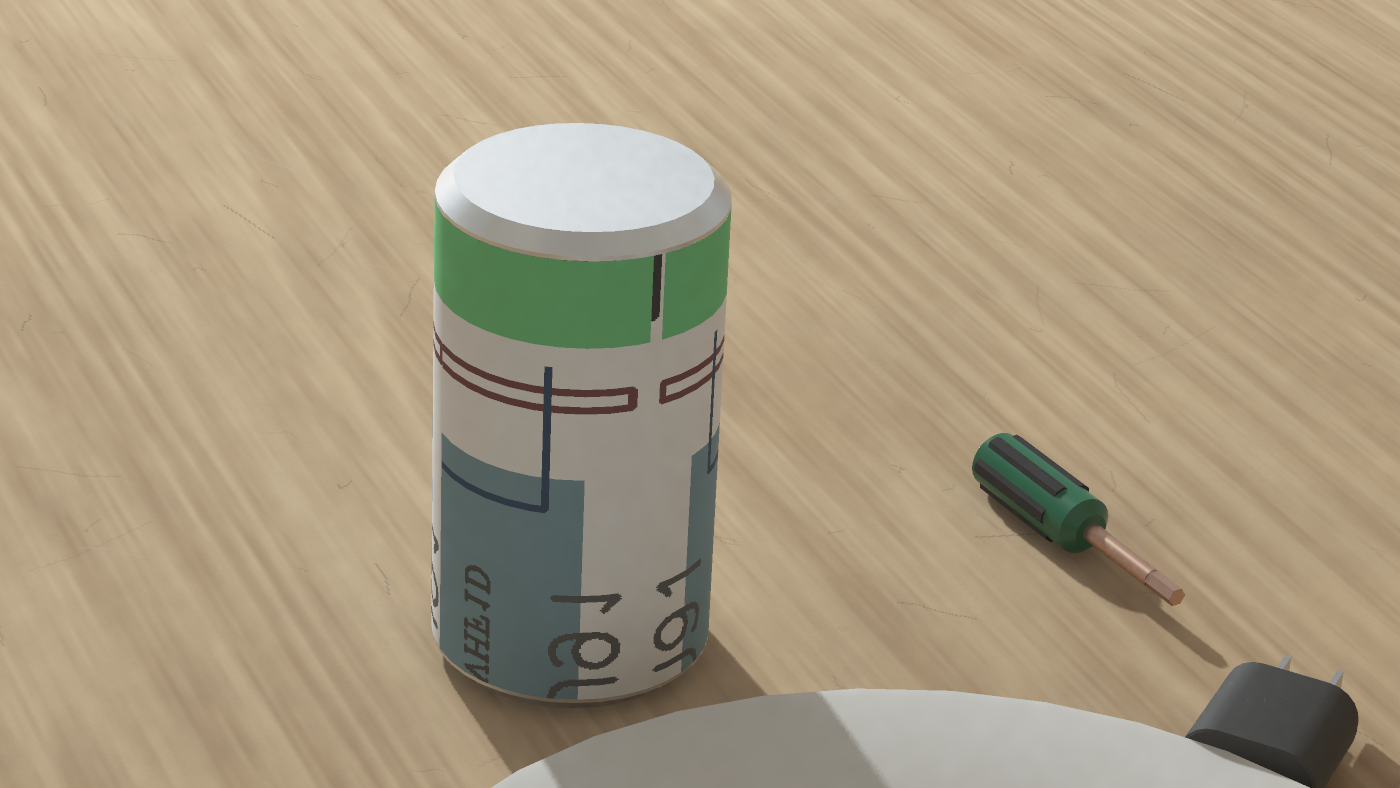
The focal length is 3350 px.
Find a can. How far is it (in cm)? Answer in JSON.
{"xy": [576, 410], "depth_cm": 73.3}
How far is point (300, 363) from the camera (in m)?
0.92
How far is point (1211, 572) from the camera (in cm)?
84.1
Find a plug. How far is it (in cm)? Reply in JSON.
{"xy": [1281, 721], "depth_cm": 74.8}
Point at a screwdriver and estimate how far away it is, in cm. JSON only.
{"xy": [1058, 506], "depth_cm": 84.0}
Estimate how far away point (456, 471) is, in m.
0.76
